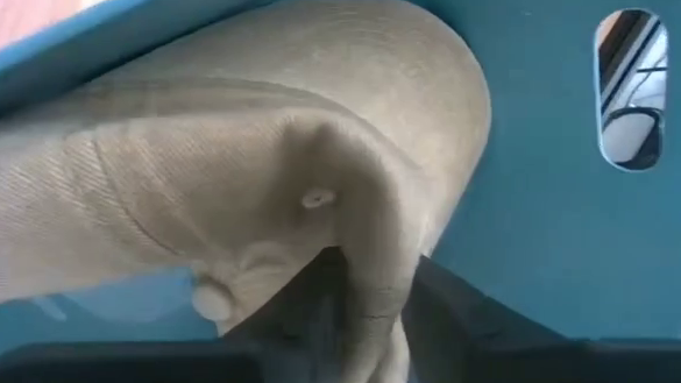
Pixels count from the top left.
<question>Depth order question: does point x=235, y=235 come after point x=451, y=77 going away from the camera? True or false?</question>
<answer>false</answer>
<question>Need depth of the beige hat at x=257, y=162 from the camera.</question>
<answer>around 8.5 centimeters</answer>
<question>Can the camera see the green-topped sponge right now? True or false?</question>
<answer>false</answer>
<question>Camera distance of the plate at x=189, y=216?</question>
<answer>plate not found</answer>
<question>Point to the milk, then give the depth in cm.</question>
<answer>milk not found</answer>
